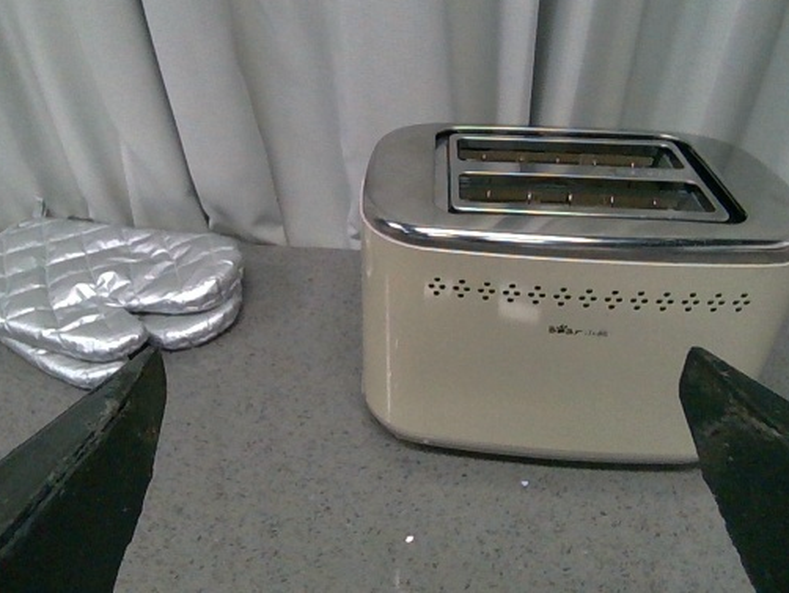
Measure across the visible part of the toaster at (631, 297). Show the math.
Actual span ~ 23.1 cm
Opposite edges: (363, 286), (788, 304)
Span in the image = sqrt((788 - 363)**2 + (304 - 286)**2) = 425 px
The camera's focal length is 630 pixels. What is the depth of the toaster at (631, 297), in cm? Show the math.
Distance from the camera = focal length * actual span / span in the image = 630 * 23.1 / 425 = 34.2 cm
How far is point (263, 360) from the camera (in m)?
0.50
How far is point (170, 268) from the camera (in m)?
0.54
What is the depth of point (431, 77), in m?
0.54
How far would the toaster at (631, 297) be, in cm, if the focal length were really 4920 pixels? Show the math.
Distance from the camera = focal length * actual span / span in the image = 4920 * 23.1 / 425 = 267.4 cm
